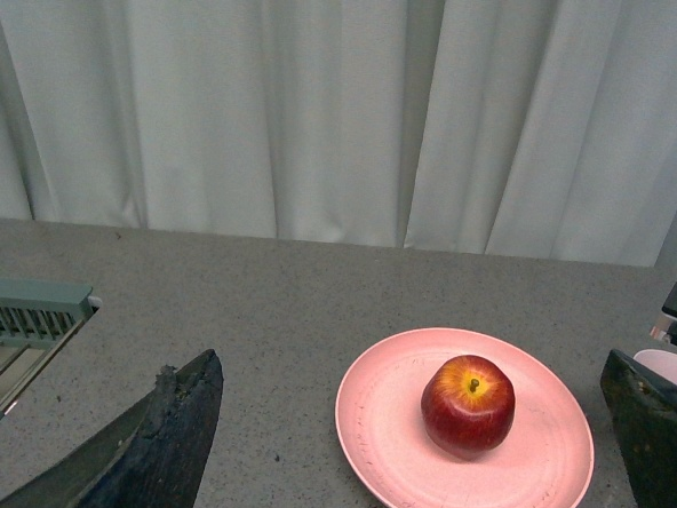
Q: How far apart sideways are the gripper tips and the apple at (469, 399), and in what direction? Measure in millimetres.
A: Something like 75 millimetres right.
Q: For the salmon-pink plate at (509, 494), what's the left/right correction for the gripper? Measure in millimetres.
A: 109 millimetres right, more or less.
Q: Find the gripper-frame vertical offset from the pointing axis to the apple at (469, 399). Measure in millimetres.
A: You'd move 201 millimetres down.
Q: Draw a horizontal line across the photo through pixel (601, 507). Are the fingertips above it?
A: Yes.
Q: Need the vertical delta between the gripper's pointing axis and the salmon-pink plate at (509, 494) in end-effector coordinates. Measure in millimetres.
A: Should be 271 millimetres down.
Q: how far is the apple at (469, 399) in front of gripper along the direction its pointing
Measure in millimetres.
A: The apple at (469, 399): 194 millimetres.
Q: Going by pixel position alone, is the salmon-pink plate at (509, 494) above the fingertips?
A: No.
